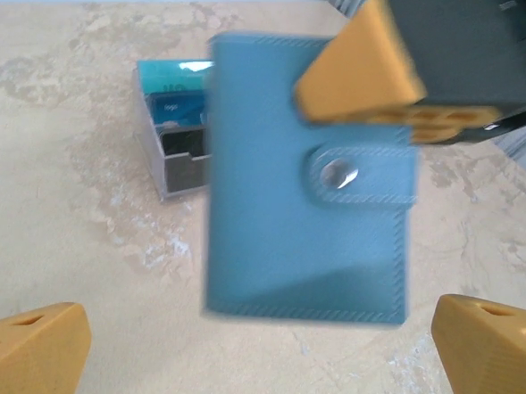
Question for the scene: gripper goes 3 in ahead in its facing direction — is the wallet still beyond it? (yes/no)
No

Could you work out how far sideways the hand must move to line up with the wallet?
Right 0.8 in

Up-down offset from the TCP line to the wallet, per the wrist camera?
Up 0.5 in

